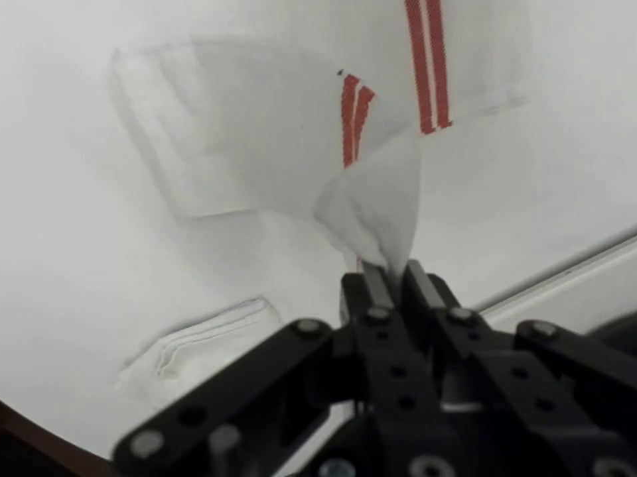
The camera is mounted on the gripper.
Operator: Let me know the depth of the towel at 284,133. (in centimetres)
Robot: 40.9 centimetres
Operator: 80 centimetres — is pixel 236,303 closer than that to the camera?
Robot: yep
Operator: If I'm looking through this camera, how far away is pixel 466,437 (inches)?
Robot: 3.5 inches
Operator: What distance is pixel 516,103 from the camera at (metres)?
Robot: 0.407 metres
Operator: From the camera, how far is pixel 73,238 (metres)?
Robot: 0.452 metres
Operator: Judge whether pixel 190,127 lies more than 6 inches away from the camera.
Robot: yep
